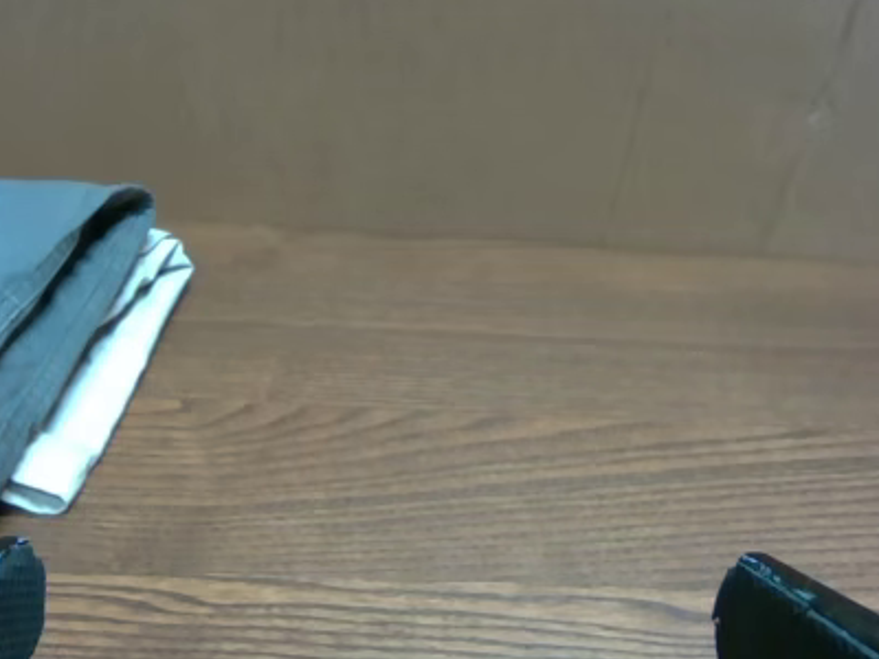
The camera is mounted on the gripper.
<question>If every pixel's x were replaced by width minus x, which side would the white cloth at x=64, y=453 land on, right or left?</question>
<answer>right</answer>
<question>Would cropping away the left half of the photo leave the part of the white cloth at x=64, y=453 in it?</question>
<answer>no</answer>
